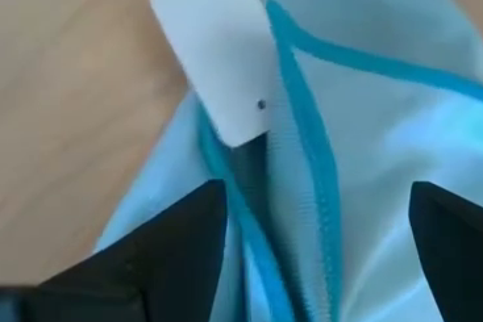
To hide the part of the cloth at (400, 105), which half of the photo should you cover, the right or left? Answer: right
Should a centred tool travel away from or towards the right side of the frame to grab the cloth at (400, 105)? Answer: towards
